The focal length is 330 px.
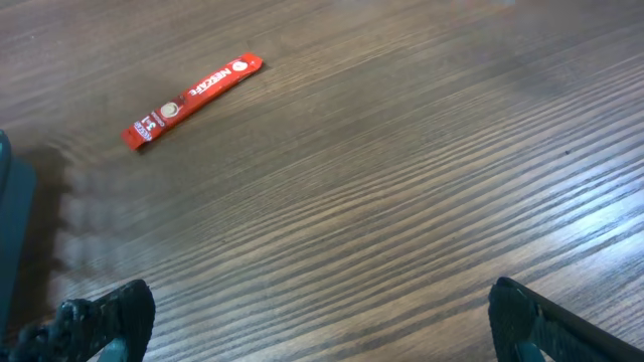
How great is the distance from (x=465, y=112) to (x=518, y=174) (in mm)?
71

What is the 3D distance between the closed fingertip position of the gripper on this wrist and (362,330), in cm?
13.4

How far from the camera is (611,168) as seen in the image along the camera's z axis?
24.6cm

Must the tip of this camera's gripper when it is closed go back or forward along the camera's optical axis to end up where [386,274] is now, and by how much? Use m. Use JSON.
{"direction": "forward", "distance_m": 0.131}

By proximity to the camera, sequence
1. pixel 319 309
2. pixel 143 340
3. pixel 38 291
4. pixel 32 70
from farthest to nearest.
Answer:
1. pixel 32 70
2. pixel 38 291
3. pixel 319 309
4. pixel 143 340

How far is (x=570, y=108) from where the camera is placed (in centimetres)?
27.8

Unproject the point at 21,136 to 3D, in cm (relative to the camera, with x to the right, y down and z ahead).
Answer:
(-31.6, -4.8, 33.9)

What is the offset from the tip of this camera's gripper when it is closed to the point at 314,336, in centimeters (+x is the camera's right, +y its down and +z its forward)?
(-0.5, 6.7, 11.7)

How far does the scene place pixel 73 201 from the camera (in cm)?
28.8

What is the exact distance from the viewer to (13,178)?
0.280 metres

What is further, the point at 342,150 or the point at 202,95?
the point at 202,95

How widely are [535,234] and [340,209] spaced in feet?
0.459

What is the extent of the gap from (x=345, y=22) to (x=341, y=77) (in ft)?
0.293

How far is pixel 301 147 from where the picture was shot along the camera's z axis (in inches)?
11.35

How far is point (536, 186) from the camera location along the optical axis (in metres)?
0.246

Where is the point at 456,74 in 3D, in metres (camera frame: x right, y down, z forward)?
(0.128, -0.103, 0.311)

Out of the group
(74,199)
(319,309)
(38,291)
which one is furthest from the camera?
(74,199)

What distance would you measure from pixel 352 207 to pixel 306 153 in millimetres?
66

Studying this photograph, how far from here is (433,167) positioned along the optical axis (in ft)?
0.865

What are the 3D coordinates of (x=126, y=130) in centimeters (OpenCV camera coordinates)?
(-18.9, -5.0, 31.2)

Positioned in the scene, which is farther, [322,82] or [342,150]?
[322,82]

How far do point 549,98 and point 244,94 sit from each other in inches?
11.19

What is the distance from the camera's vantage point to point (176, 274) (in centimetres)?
24.4

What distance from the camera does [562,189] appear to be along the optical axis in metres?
0.242

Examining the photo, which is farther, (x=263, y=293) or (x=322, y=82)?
(x=322, y=82)

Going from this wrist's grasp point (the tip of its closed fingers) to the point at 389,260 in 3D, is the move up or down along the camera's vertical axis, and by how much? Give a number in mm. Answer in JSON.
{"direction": "down", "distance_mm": 22}

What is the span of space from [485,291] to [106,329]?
214mm
